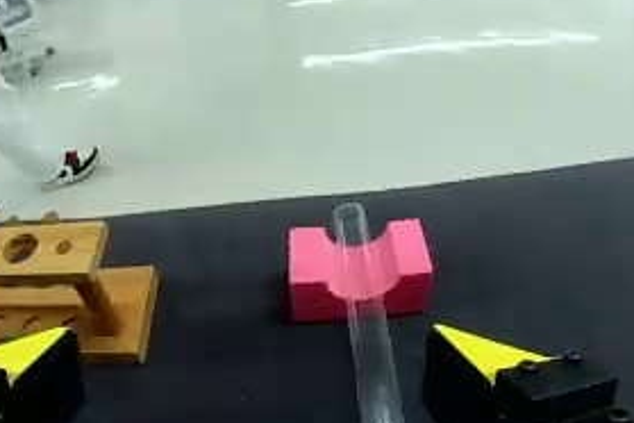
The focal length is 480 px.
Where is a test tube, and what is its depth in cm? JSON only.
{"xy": [378, 396], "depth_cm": 22.2}
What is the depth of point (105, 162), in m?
1.893
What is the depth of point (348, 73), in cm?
227.3
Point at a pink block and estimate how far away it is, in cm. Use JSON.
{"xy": [398, 271], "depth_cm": 25.0}
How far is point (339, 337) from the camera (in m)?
0.259
